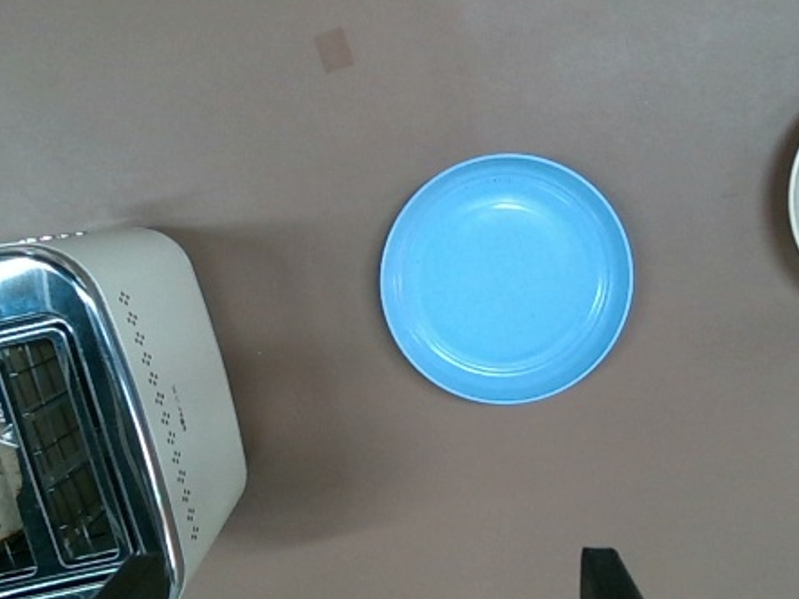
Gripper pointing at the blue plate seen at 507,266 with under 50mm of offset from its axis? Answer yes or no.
no
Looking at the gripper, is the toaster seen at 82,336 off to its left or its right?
left
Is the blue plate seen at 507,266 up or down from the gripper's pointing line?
up
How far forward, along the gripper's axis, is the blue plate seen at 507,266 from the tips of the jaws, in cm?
40.6cm
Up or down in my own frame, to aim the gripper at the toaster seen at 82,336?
up
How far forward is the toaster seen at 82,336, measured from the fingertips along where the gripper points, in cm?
23.6cm
